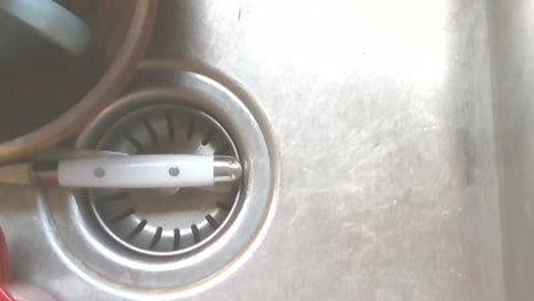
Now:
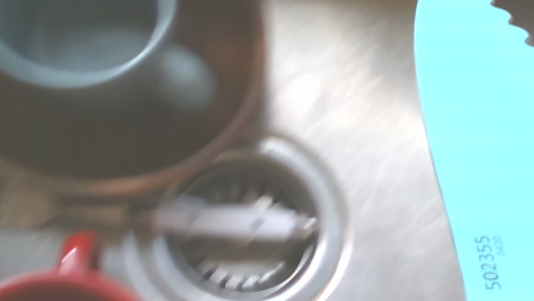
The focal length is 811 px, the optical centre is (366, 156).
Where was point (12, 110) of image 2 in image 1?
out of view
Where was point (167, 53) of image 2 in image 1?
out of view
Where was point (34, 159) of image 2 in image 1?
out of view
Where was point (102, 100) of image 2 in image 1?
out of view
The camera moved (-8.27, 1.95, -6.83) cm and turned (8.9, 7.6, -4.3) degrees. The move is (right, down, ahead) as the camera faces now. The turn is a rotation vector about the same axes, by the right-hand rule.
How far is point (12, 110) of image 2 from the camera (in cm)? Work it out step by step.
Same point in image 1: out of view, so can't triangulate
Depth by eye ≈ 40.1 cm
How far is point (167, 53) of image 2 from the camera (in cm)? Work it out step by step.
Same point in image 1: out of view, so can't triangulate
Depth by eye ≈ 37.3 cm
